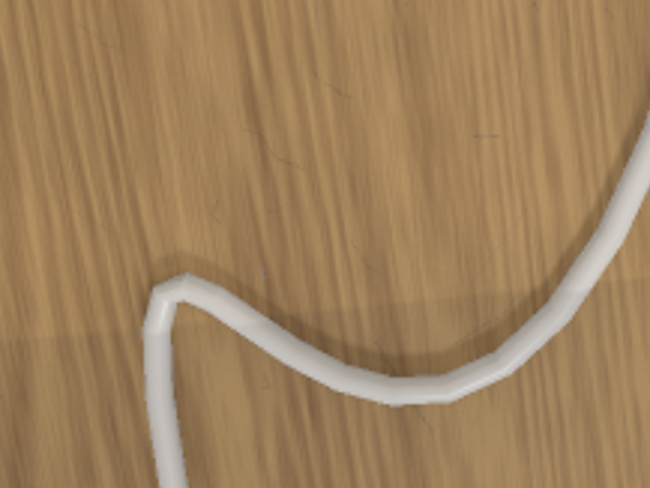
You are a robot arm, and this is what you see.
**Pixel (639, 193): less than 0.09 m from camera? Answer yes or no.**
No.

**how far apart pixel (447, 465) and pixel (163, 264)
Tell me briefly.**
A string stretched from pixel (447, 465) to pixel (163, 264) would measure 0.065 m.

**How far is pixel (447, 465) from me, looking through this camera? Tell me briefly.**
Pixel (447, 465) is at a depth of 0.237 m.

